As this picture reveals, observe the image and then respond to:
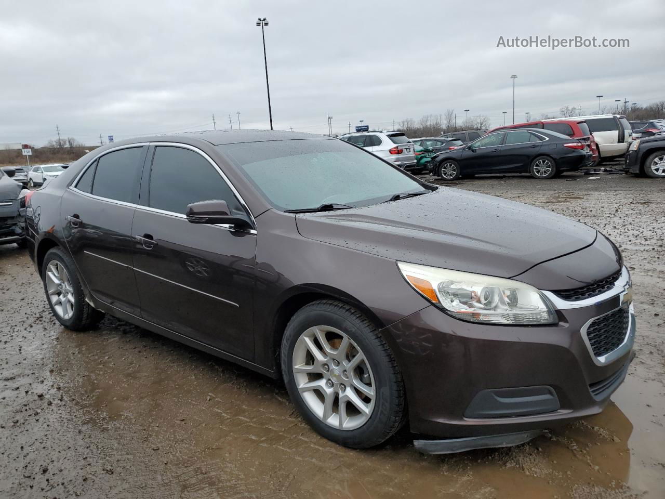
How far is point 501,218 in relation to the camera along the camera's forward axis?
295 centimetres

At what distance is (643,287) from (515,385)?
337 cm

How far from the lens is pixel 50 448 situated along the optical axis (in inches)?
110

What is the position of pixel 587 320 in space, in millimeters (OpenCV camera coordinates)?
(1096, 307, 2246)

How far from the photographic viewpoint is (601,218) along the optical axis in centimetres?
857

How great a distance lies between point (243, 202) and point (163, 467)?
57.2 inches

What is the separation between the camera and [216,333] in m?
3.15

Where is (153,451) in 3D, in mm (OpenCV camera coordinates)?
(-938, 1057, 2727)

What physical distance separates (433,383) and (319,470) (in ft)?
2.36

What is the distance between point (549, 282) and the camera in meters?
2.25

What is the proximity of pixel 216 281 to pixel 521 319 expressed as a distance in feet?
5.55

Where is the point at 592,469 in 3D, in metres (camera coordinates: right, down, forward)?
(1.18, 1.00, 2.38)

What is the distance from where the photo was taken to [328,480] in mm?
2412

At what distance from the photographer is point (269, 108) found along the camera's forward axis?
33.2 meters

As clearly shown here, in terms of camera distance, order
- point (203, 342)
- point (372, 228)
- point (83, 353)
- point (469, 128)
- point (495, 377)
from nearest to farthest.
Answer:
point (495, 377) → point (372, 228) → point (203, 342) → point (83, 353) → point (469, 128)

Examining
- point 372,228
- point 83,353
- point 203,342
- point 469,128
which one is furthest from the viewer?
point 469,128

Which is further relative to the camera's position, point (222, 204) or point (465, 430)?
point (222, 204)

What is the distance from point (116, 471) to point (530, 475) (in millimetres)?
1971

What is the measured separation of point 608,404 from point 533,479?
0.49 m

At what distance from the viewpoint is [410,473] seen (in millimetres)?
2434

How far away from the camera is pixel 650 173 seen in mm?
13703

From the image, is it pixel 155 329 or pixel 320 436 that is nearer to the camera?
pixel 320 436

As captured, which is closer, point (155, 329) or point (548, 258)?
point (548, 258)
